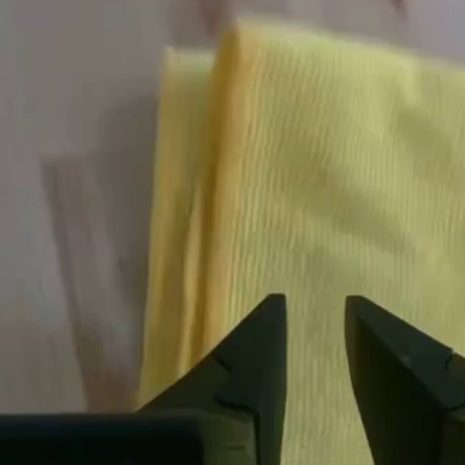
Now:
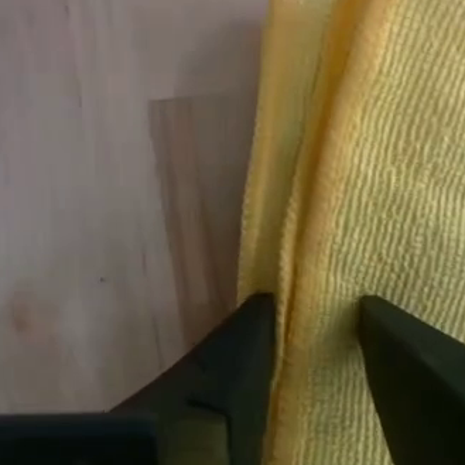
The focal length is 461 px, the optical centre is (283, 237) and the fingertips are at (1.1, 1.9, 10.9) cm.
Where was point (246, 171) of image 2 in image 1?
[150, 214]
